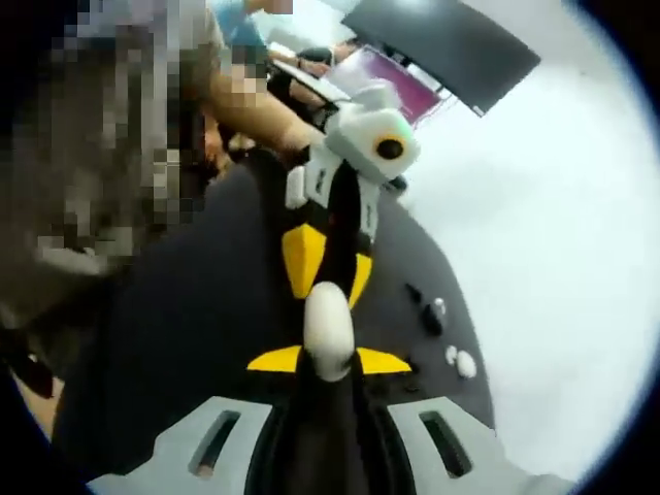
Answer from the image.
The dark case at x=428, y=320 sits 0.29 meters from the camera.
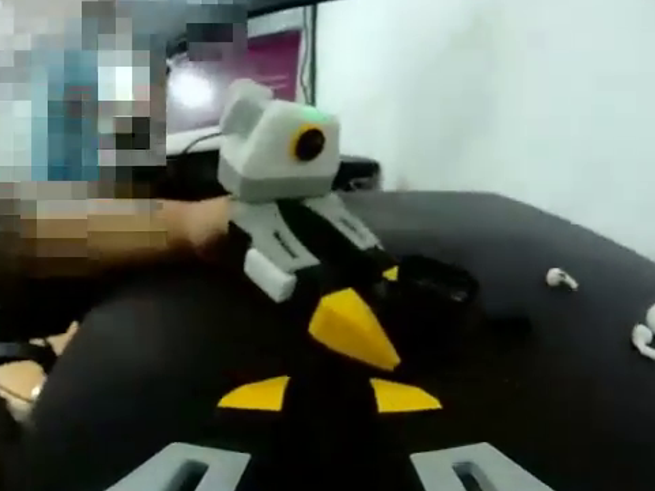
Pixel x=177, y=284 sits 0.21 meters from the camera.
